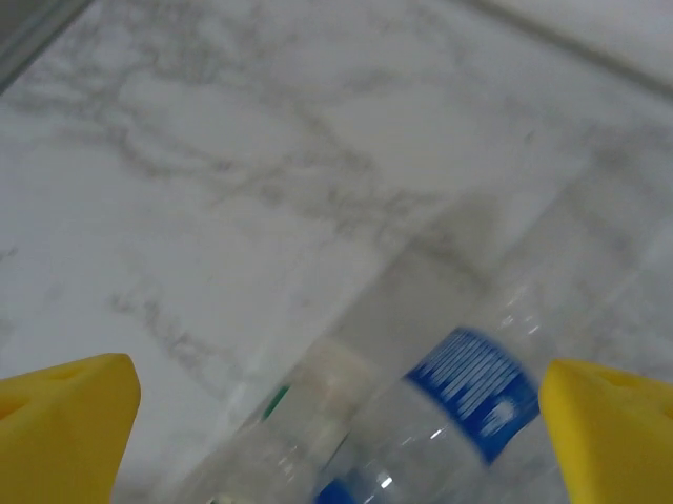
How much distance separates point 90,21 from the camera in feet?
0.967

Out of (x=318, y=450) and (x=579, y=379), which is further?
(x=318, y=450)

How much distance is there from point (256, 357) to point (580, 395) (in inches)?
7.16

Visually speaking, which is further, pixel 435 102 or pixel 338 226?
pixel 435 102

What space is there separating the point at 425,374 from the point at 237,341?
107 millimetres

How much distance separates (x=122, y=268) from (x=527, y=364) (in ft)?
0.818

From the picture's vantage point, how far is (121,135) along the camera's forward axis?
10.56 inches

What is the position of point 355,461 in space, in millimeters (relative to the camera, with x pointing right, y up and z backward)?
(10, -100, -193)

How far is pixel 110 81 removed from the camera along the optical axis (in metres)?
0.281

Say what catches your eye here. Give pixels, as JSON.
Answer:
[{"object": "clear blue-labelled bottle", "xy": [473, 394]}, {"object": "pale-capped bottle", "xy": [315, 389]}]

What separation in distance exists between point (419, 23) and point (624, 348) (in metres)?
0.280

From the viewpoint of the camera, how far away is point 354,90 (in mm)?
301

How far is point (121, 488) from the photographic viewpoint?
0.205m

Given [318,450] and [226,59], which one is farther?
[226,59]

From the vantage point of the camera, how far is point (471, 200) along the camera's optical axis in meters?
0.282

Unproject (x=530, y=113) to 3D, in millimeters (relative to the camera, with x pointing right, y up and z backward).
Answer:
(149, 104, -312)

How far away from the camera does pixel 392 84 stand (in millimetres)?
306

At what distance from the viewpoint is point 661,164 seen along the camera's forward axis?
31.1 centimetres
